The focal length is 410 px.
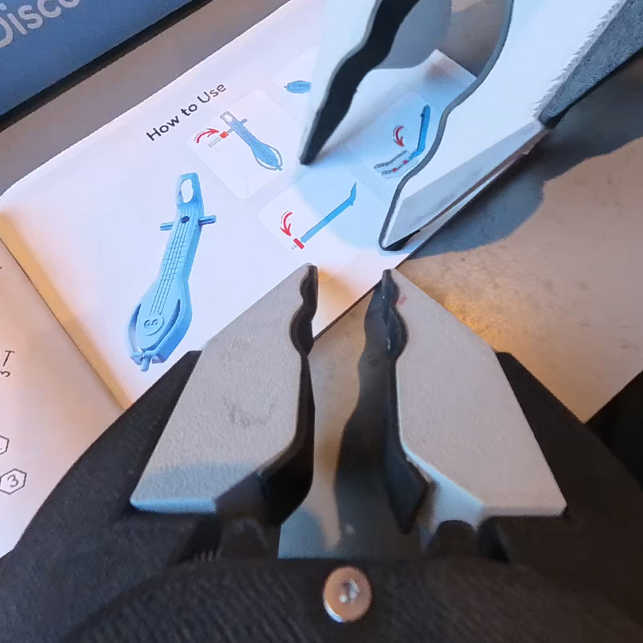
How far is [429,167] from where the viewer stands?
125 mm

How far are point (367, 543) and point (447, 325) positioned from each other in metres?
0.08

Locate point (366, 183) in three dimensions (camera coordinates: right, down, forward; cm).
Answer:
(2.0, -5.7, 16.6)

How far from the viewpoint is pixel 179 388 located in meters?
0.09

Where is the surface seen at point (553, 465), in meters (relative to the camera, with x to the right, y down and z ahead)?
(0.040, 0.025, 0.067)

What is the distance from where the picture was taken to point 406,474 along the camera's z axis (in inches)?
2.77

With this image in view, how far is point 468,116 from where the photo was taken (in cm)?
11.4

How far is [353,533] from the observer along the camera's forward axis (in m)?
0.14

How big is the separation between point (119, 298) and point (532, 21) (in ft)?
0.53

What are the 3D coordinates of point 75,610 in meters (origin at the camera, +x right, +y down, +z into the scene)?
(-0.031, 0.037, 0.055)

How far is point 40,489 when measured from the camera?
0.11m

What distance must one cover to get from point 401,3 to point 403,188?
5.9cm

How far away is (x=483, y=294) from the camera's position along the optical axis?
0.15 metres

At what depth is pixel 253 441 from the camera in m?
0.07

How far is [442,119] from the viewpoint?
120mm

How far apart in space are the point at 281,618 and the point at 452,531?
26mm
